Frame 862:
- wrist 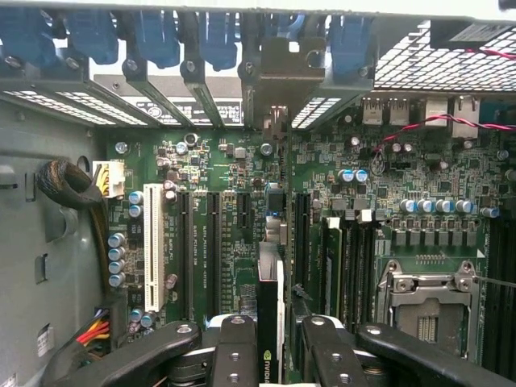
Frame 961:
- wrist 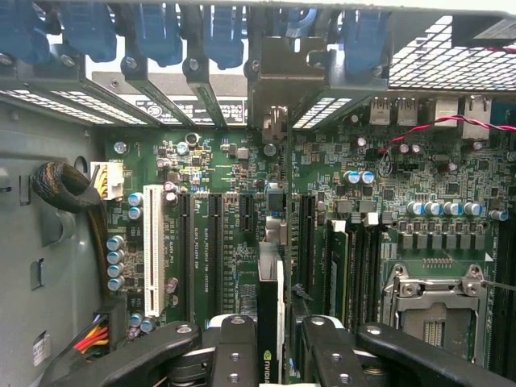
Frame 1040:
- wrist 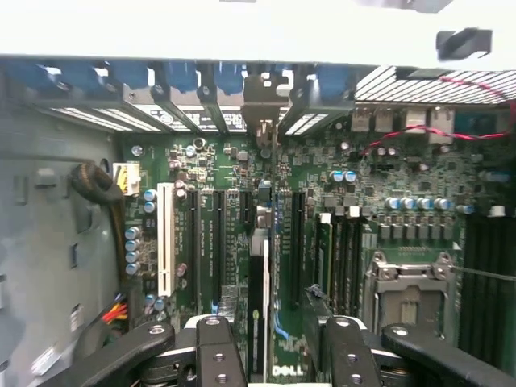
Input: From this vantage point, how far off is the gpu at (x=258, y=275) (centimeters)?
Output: 17.8 cm
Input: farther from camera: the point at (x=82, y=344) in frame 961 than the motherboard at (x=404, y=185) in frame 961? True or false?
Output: false
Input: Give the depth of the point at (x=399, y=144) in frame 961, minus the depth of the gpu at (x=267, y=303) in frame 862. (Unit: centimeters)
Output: 9.1 cm
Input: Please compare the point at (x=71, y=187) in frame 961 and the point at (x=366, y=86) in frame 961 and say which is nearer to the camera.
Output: the point at (x=366, y=86) in frame 961
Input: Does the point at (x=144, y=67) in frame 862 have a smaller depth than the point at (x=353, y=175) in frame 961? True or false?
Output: true
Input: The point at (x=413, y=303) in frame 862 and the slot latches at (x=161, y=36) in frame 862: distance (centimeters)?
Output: 22.8 cm
